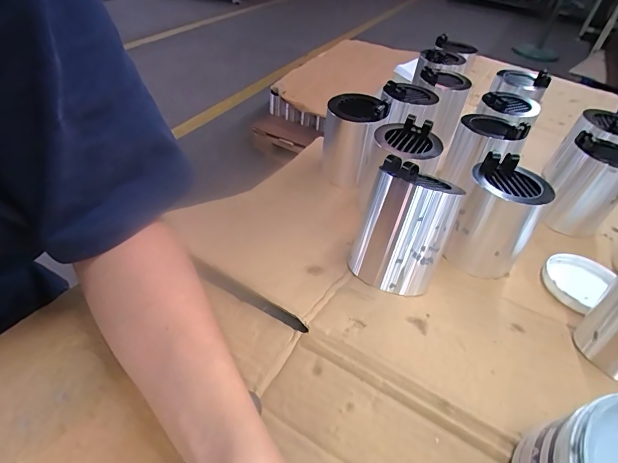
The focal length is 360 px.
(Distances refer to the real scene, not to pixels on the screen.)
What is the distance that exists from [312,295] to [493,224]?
0.23 m

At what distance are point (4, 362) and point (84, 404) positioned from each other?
0.08 m

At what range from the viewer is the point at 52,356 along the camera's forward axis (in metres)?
0.28

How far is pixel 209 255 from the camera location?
33.1 cm

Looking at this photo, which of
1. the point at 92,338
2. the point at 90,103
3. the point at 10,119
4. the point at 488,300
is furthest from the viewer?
the point at 488,300

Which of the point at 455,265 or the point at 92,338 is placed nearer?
the point at 92,338

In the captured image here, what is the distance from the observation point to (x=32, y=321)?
0.987 ft

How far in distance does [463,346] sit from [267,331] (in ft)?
0.55

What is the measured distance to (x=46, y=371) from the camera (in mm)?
268

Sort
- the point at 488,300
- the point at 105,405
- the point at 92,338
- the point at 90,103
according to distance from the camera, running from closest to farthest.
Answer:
the point at 90,103
the point at 105,405
the point at 92,338
the point at 488,300

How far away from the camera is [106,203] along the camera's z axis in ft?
0.84

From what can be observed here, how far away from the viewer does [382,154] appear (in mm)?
522

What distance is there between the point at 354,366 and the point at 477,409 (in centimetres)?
8.9

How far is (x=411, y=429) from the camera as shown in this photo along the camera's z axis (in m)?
0.25

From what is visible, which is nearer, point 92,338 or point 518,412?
point 518,412

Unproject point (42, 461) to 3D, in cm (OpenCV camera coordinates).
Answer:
(-16.6, 14.3, 22.7)

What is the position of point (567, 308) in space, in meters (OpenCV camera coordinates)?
(0.294, 0.088, 0.415)

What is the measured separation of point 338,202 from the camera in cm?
52.3

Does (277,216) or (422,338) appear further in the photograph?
(277,216)

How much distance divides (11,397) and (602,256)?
2.176 ft

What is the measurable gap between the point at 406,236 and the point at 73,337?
11.56 inches

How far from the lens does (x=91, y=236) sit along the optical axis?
25.7 centimetres

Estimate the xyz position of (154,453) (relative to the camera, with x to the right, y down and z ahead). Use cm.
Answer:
(-9.8, 14.1, 23.1)
